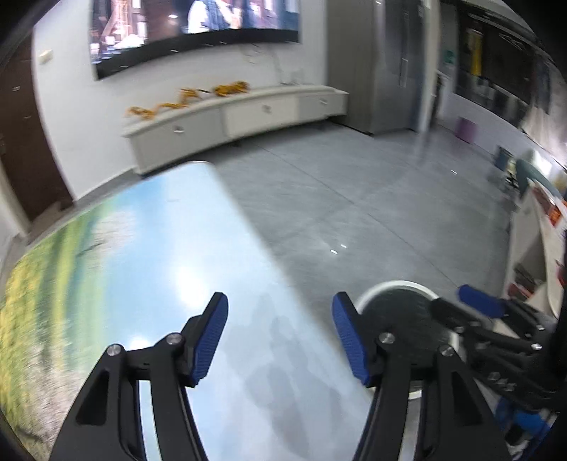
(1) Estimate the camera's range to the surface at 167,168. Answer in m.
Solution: About 1.346 m
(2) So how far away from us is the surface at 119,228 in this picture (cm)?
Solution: About 25.4 cm
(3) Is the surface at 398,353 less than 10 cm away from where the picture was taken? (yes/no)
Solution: Yes
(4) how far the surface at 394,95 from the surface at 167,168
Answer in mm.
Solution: About 2091 mm
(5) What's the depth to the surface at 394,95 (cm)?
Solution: About 152.9 cm
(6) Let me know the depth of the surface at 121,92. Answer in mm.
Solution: About 881 mm
